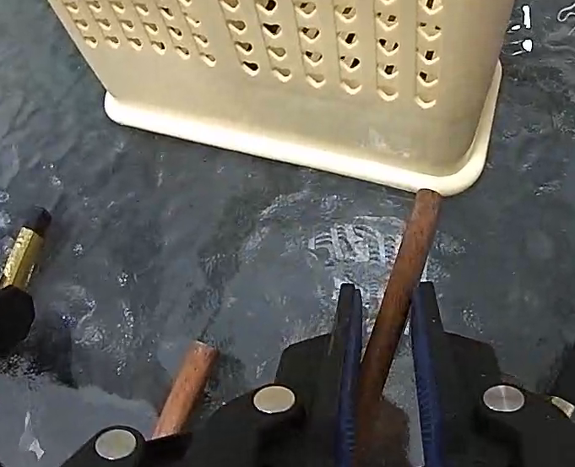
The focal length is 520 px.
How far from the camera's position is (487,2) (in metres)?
0.083

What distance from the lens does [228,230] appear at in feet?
0.499

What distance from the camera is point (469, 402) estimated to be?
8.2cm

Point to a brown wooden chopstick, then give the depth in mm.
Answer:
(405, 271), 129 mm

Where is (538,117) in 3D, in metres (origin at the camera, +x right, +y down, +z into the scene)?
(0.080, -0.036, 0.149)

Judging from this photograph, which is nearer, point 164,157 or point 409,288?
point 409,288

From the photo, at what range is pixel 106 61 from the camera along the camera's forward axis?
0.499ft

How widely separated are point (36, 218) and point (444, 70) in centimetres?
13.5

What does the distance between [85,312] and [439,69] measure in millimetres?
120

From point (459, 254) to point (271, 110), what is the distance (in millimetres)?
65

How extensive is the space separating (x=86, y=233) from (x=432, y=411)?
0.123 m

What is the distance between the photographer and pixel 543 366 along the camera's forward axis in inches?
4.62

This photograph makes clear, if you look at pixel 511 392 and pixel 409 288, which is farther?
pixel 409 288

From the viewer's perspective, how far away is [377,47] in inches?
4.06

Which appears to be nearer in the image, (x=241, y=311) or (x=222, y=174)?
(x=241, y=311)

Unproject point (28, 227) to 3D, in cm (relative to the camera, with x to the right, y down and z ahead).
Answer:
(-8.6, 0.1, 15.7)

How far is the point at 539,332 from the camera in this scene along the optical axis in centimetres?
12.1

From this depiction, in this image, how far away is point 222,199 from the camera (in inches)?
6.18
